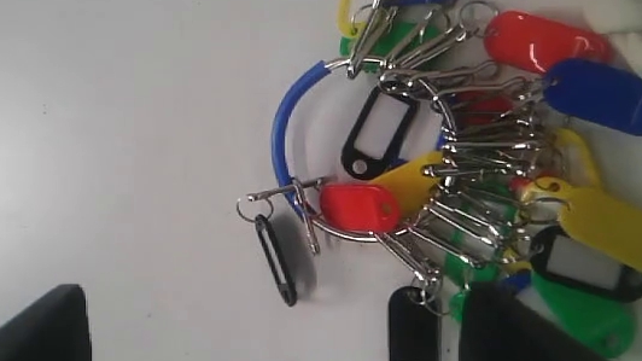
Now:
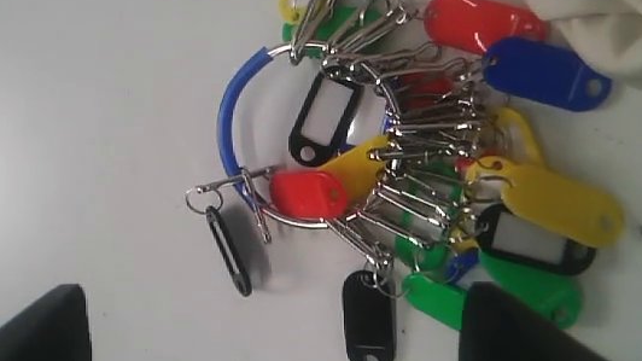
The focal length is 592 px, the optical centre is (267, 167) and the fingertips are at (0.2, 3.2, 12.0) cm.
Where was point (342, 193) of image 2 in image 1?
[393, 208]
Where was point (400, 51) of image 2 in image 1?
[458, 68]
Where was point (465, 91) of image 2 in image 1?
[525, 111]
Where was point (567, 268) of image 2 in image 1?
[622, 295]
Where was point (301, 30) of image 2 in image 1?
[359, 45]
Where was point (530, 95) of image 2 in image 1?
[590, 117]
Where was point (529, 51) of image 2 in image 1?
[591, 73]
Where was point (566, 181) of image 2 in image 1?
[625, 206]
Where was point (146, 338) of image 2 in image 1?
[187, 342]
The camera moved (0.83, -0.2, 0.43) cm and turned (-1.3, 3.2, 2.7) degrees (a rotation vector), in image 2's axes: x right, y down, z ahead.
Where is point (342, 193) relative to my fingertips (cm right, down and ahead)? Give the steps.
Same point in image 1: (393, 208)
Lens distortion: small
Corrected for the turn = (393, 208) rotated by (1.3, -3.2, -2.7) degrees = (360, 189)
Shift in x = 360 - 342 = 18 px
Pixels from centre = 360 - 267 = 93 px
Depth = (focal length * move right - pixels from centre * move ahead) / shift = (592 * 0.83 - 93 * 0.43) / 18 = (491.36 - 39.99) / 18 = 451.37 / 18 = 25.1 cm
Right of the camera = (x - centre x) * depth / focal length = (342 - 267) * 25.1 / 592 = 3.2 cm
Down from the camera = (y - centre y) * depth / focal length = (193 - 167) * 25.1 / 592 = 1.1 cm
Offset = (right, down, depth) - fingertips = (3.2, 1.1, 25.1) - (0.2, 3.2, 12.0) = (3.0, -2.1, 13.1) cm
If I closed now, would that point be between the fingertips? no
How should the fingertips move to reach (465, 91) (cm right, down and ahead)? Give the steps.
Same point in image 1: (525, 111)
Lens distortion: small, but there's too little parallax to triangulate reliably
Depth ~ 24.1 cm
Right of the camera = (x - centre x) * depth / focal length = (465 - 267) * 24.1 / 592 = 8.1 cm
Down from the camera = (y - centre y) * depth / focal length = (91 - 167) * 24.1 / 592 = -3.1 cm
Offset = (right, down, depth) - fingertips = (8.1, -3.1, 24.1) - (0.2, 3.2, 12.0) = (7.9, -6.3, 12.1) cm
If I closed now, would that point be between the fingertips? no
